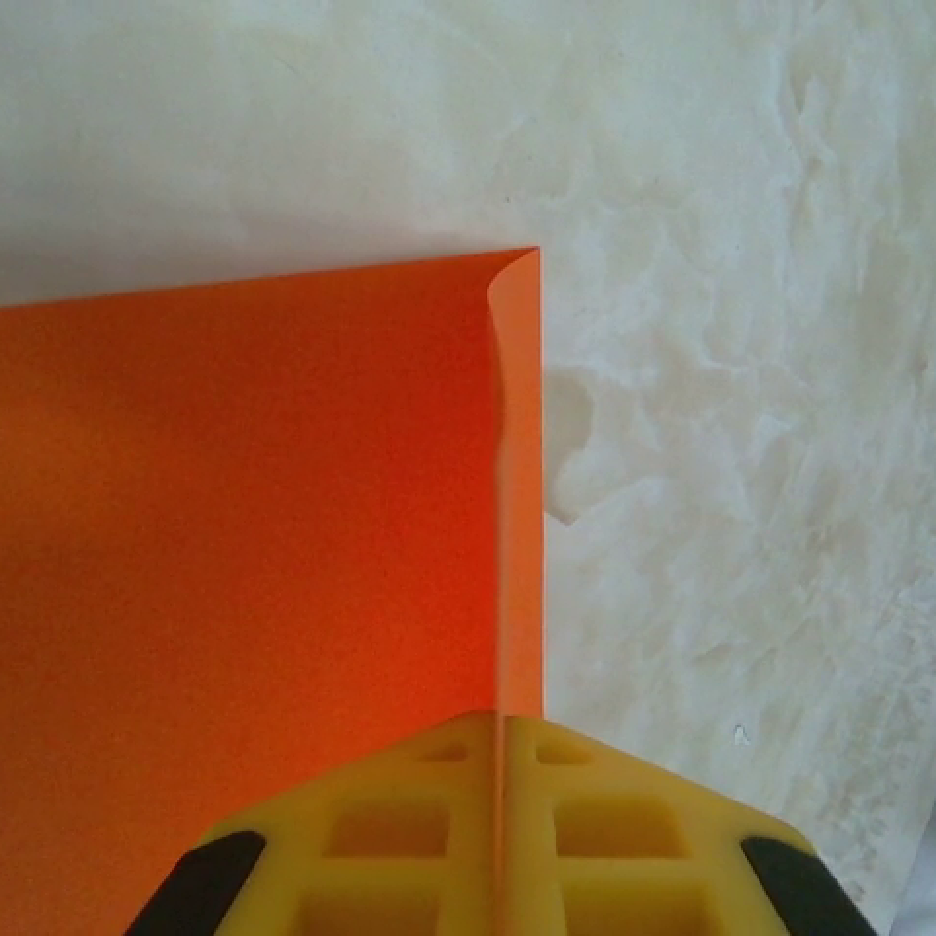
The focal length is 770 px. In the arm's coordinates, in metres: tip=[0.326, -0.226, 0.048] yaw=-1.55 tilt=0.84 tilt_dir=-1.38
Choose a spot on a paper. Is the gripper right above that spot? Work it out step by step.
Paper: pixel (217, 585)
Spot straight below the gripper: (347, 659)
Error right in the picture ~ -0.018 m
Error up in the picture ~ 0.018 m
Picture right, in the arm's axes = (cos(yaw), sin(yaw)) = (cos(-1.55), sin(-1.55)) = (0.021, -1.000)
Picture up, in the arm's axes = (-sin(yaw), cos(yaw)) = (1.000, 0.021)
Move = error right * picture right + error up * picture up = -0.018 * (0.021, -1.000) + 0.018 * (1.000, 0.021) = (0.018, 0.018) m
Goal = tip + move = (0.326, -0.226) + (0.018, 0.018) = (0.344, -0.208) m
Distance to move = sqrt(0.018**2 + 0.018**2) = 0.025 m
Lined up (within 0.02 m)? 0.025 >= 0.02, so no
